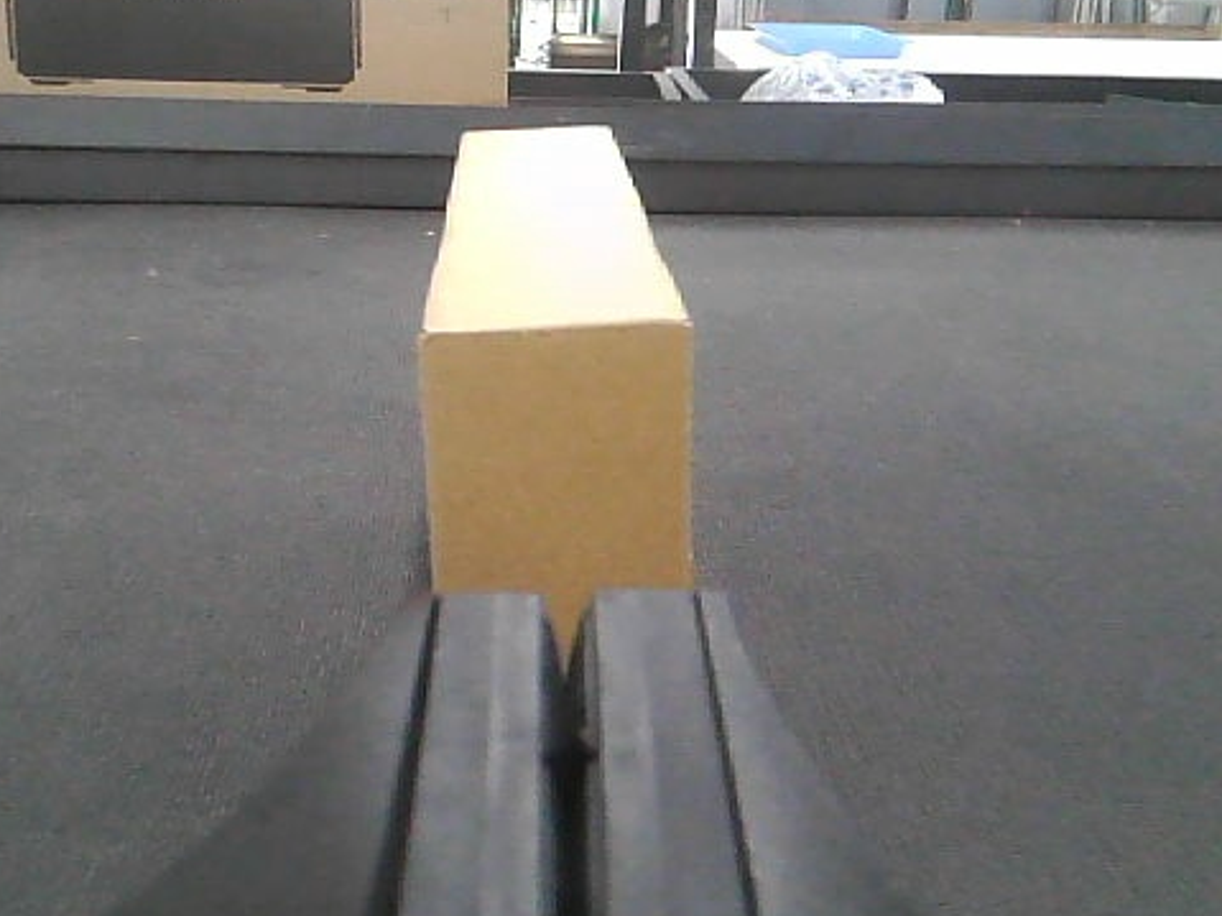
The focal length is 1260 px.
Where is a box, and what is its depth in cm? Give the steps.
Position in the image: (557, 325)
Opposite edges: (422, 391), (690, 389)
Apparent size = sqrt((690 - 422)^2 + (391 - 389)^2) = 268 px
Actual size ≈ 5.5 cm
Distance = focal length * actual size / apparent size = 1260 * 5.5 / 268 = 25.9 cm
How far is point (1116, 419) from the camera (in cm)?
58.6
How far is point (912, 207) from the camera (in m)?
0.945
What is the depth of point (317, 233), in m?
0.850
